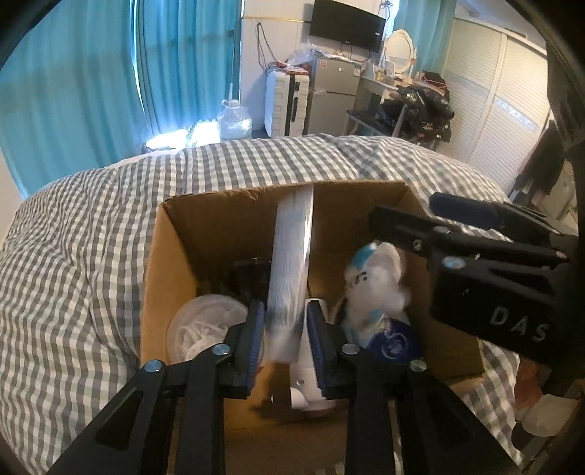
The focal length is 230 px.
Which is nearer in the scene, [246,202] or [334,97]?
[246,202]

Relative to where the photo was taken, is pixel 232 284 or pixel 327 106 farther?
pixel 327 106

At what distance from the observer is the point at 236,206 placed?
17.0 cm

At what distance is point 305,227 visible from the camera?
0.14 m

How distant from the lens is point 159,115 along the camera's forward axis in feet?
5.21

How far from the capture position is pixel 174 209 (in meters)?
0.15

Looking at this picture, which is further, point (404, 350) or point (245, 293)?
point (245, 293)

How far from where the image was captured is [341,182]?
0.17m

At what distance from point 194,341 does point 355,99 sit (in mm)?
2174

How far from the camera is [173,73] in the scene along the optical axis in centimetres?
133.4

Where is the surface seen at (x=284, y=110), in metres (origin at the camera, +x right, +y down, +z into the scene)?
(0.007, -1.082, 1.507)

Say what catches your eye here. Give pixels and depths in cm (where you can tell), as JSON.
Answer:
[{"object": "clear plastic lid", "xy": [205, 322]}, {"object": "blue pack", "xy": [393, 345], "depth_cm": 15.7}, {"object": "open cardboard box", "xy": [227, 219], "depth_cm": 17.6}, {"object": "long white tube", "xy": [290, 251], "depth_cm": 13.3}]

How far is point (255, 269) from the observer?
201mm

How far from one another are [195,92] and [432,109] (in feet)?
6.26

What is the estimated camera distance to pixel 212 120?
1668 millimetres

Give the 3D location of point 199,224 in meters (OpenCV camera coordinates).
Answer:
(-0.068, -0.021, 0.173)

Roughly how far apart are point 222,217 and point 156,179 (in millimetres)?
217

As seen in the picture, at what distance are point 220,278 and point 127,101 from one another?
1909 millimetres
